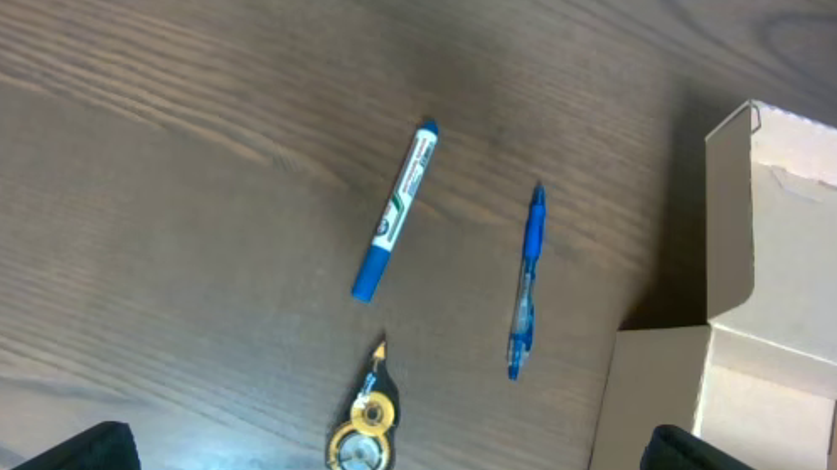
Working rightmost-first in the camera view, which should be grasped before the other, the blue pen seen at column 521, row 341 or the blue cap seen at column 371, row 270?
Answer:
the blue pen
Would the blue cap seen at column 371, row 270 have to shift right in the image to move horizontally toward the blue pen seen at column 521, row 341?
Answer:
yes
